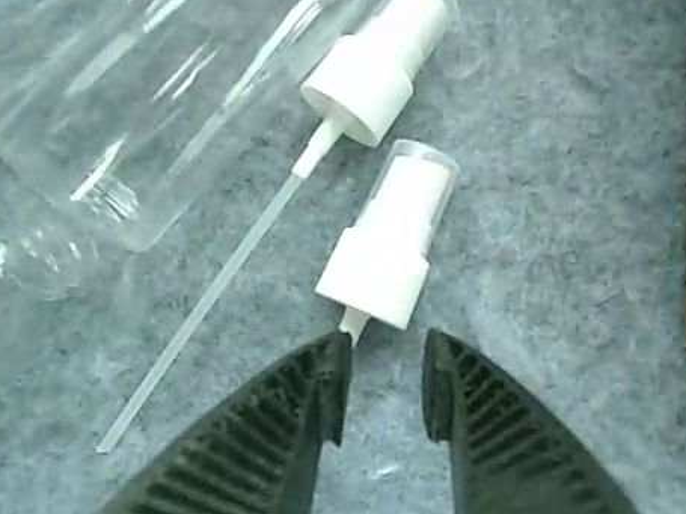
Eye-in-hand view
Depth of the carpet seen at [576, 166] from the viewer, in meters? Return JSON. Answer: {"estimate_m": 0.163}
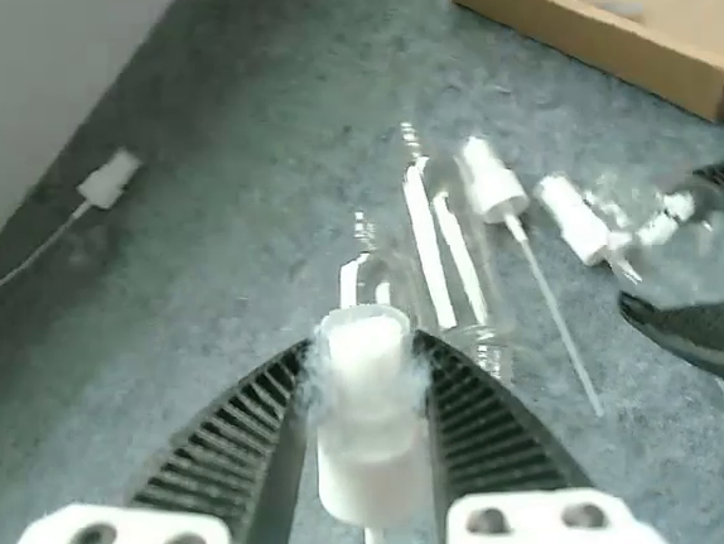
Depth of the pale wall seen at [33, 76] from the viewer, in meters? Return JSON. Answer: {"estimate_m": 0.373}
